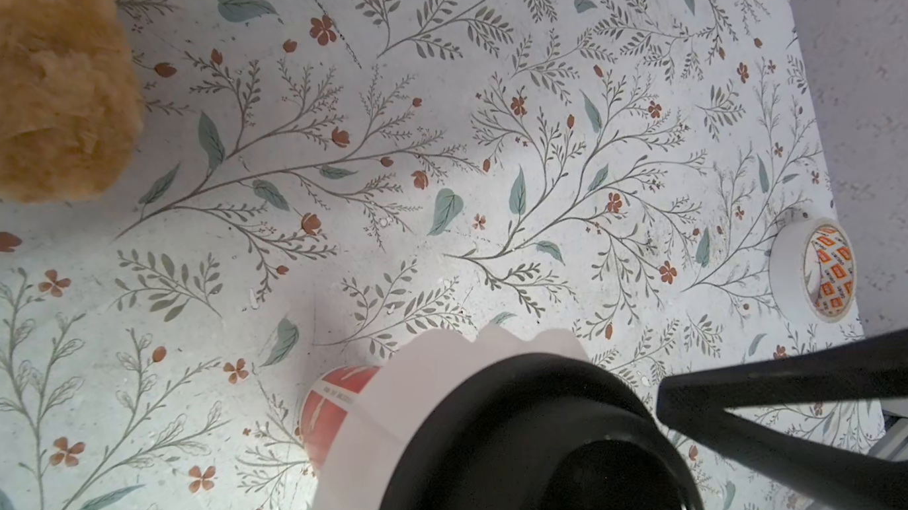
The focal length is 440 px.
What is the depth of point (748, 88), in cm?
38.1
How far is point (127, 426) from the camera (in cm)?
21.8
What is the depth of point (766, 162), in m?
0.388
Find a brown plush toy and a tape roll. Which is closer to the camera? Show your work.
Brown plush toy: pixel (30, 99), depth ≈ 15.2 cm
Tape roll: pixel (811, 258), depth ≈ 40.3 cm
Comparison: 15.2 < 40.3
Answer: brown plush toy
